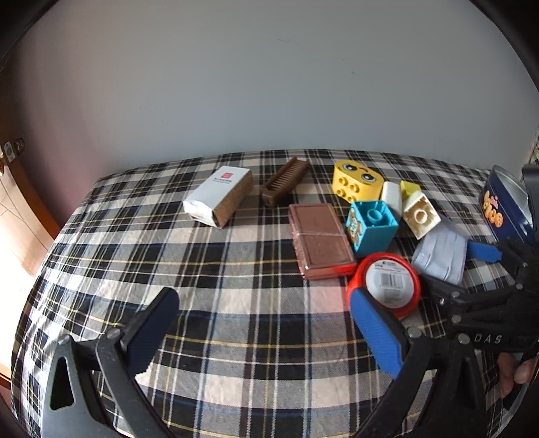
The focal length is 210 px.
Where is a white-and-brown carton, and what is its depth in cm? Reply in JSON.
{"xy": [219, 195], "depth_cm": 19.9}
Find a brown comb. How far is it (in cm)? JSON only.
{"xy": [285, 182], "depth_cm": 22.9}
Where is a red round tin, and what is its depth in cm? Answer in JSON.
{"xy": [387, 283], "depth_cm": 12.1}
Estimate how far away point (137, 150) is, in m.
0.32
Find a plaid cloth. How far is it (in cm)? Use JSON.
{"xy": [235, 269], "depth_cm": 16.8}
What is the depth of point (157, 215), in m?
0.23
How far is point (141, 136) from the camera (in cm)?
30.5
